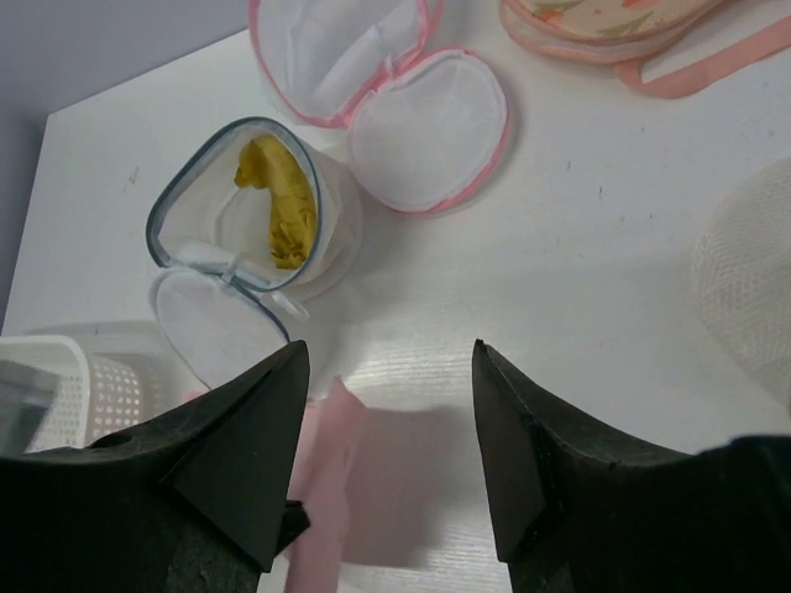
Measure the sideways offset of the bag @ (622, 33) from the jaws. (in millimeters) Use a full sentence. Compared with the fingertips, the bag @ (622, 33) sits off to the side by 173 mm right.
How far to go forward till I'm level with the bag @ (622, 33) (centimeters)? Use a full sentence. The forward distance from the fingertips along the gripper's axis to the bag @ (622, 33) is 32 cm.
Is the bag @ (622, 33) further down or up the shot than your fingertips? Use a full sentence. In the shot, the bag @ (622, 33) appears further up.
